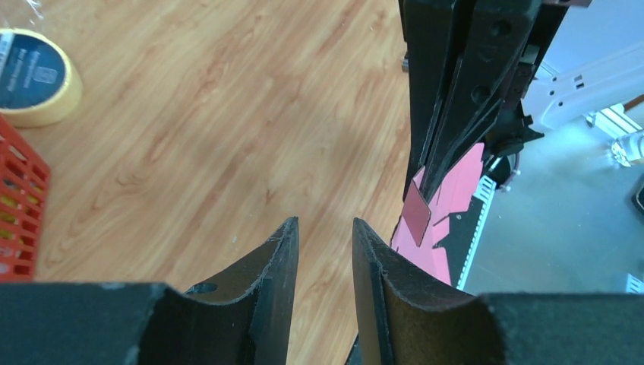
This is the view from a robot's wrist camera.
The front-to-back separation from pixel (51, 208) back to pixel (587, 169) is 0.299 meters.
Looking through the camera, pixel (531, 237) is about 0.586 meters away.
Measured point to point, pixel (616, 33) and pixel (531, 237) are 0.412 meters apart.
